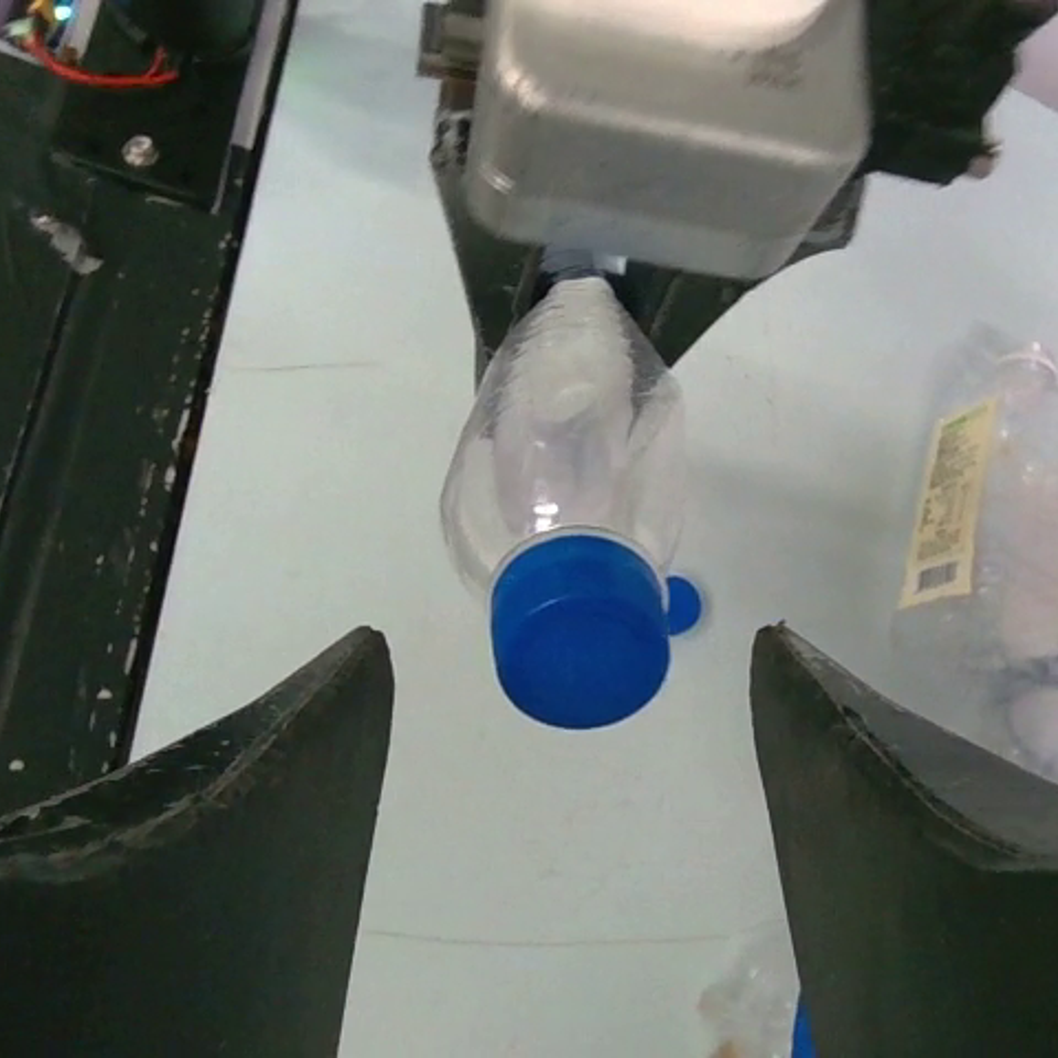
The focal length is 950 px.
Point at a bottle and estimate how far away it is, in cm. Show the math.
Position in the image: (567, 472)
Endpoints: (448, 480), (684, 504)
Apparent size = √((684 − 448)² + (504 − 480)²) = 237 px
Real size ≈ 4.8 cm
Depth = focal length × real size / apparent size = 950 × 4.8 / 237 = 19.2 cm
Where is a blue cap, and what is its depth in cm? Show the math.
Position in the image: (580, 622)
Endpoints: (571, 535), (587, 728)
Apparent size = √((587 − 571)² + (728 − 535)²) = 194 px
Real size ≈ 3.2 cm
Depth = focal length × real size / apparent size = 950 × 3.2 / 194 = 15.7 cm
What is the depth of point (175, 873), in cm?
7.0
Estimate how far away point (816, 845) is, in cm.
10.6
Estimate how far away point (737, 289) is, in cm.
20.2
